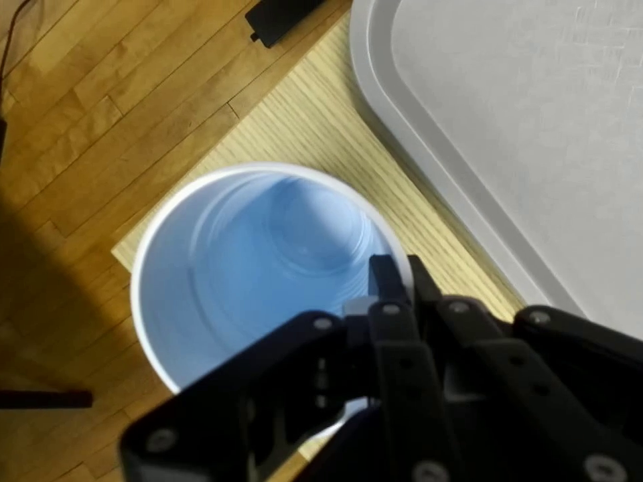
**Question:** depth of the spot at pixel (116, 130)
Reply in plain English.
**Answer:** The z-distance from the camera to the spot at pixel (116, 130) is 106.3 cm.

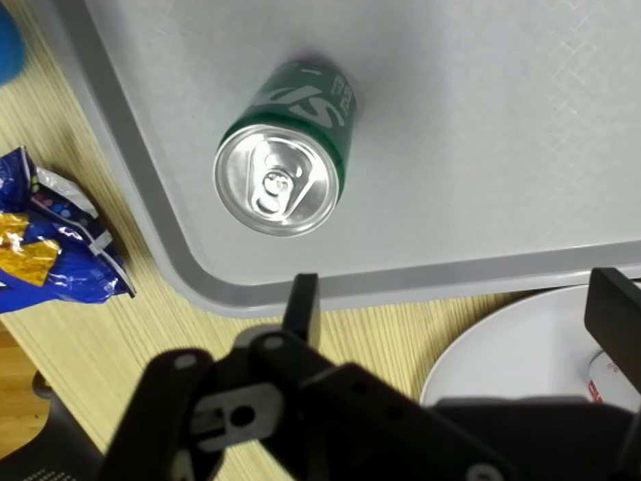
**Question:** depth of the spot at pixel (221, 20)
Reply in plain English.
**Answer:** The z-distance from the camera to the spot at pixel (221, 20) is 28.3 cm.

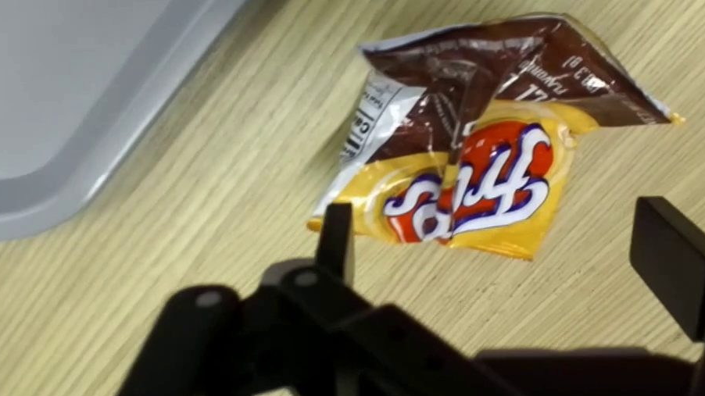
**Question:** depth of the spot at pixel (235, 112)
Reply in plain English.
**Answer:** The z-distance from the camera to the spot at pixel (235, 112) is 23.3 cm.

